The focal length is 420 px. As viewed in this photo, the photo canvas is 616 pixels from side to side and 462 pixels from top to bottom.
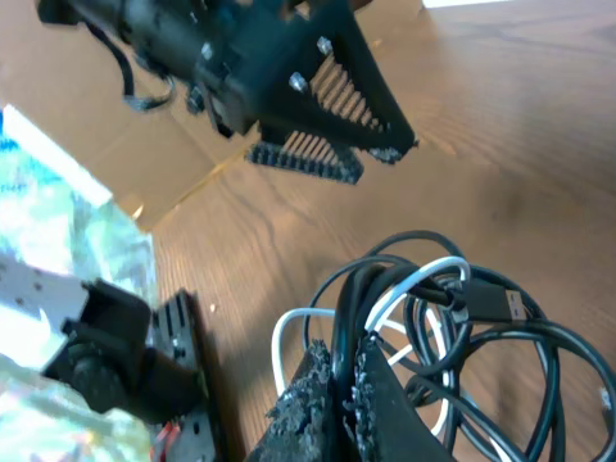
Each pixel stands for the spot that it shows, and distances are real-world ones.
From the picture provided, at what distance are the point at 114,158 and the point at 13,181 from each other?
7.29 inches

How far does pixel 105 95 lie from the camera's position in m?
0.807

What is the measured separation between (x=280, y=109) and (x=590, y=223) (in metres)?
0.295

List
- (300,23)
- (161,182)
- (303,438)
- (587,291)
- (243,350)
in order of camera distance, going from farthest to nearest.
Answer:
(161,182) → (243,350) → (587,291) → (300,23) → (303,438)

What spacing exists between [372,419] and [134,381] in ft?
1.200

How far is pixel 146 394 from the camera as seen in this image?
0.389 meters

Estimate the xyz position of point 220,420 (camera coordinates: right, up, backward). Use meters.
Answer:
(-0.086, -0.187, -0.416)

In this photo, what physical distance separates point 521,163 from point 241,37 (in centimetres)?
35.0

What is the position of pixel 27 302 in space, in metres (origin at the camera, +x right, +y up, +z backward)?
(-0.213, -0.054, -0.328)

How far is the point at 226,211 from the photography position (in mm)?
768

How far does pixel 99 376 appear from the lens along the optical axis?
0.349 m

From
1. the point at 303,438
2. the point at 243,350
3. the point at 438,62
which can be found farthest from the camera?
the point at 438,62

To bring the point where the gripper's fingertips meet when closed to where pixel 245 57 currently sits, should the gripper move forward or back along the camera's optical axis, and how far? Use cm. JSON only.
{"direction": "forward", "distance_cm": 8.0}

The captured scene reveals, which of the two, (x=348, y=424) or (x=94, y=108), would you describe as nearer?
(x=348, y=424)

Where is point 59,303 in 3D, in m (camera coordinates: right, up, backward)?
(-0.200, -0.059, -0.347)

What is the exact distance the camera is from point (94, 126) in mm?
822

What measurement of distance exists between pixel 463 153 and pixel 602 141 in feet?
0.471

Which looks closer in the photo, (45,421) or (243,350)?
(243,350)

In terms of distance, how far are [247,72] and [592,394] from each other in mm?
275

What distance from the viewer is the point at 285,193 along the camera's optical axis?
68.2 cm

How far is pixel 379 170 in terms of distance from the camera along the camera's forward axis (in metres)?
0.568

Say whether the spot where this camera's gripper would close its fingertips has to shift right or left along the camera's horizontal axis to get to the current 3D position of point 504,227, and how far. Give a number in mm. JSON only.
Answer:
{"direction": "right", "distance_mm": 179}

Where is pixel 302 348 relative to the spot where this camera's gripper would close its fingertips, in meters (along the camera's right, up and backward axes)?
(-0.010, -0.084, -0.328)

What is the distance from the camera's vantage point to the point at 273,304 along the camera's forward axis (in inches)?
19.68

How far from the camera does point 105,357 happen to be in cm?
35.5

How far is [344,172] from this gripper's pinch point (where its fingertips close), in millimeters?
212
